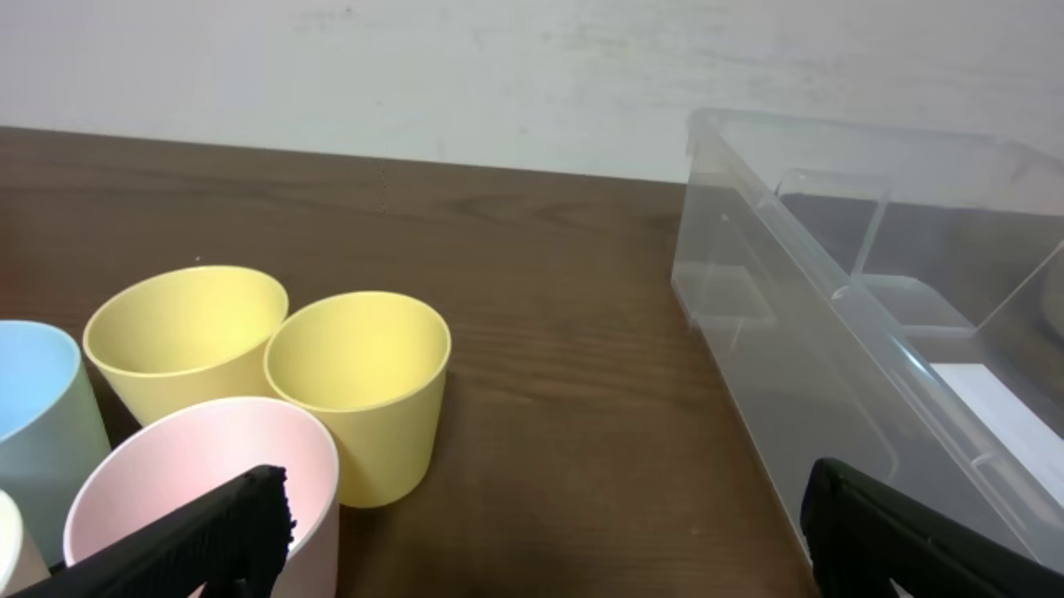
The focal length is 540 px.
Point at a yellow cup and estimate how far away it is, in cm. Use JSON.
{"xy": [359, 349], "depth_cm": 27.4}
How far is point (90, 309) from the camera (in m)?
0.35
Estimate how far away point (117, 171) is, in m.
0.51
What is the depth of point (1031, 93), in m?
0.57
